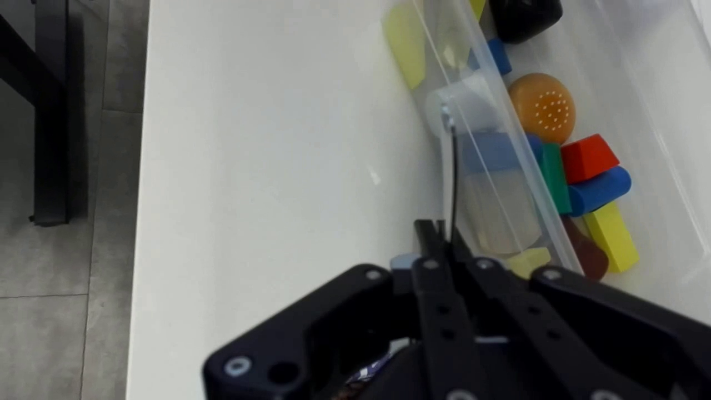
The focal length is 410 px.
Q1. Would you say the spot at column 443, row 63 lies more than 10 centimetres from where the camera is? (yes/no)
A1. yes

